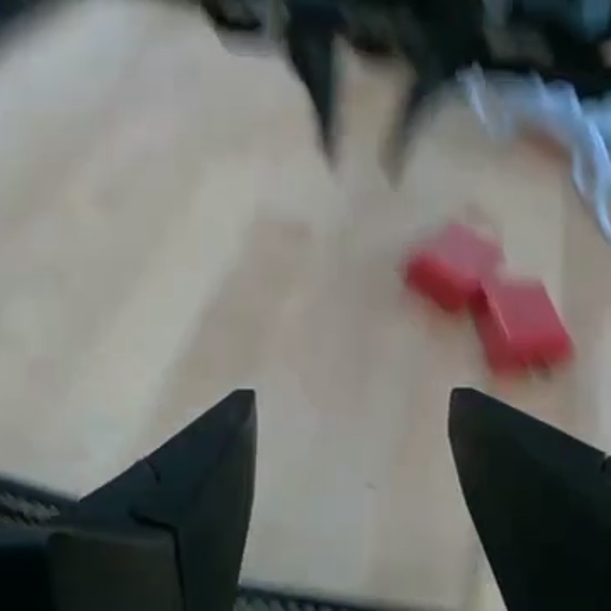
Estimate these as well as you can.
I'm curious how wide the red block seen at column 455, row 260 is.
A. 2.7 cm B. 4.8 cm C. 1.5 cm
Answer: B
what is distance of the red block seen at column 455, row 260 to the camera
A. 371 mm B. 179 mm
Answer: A
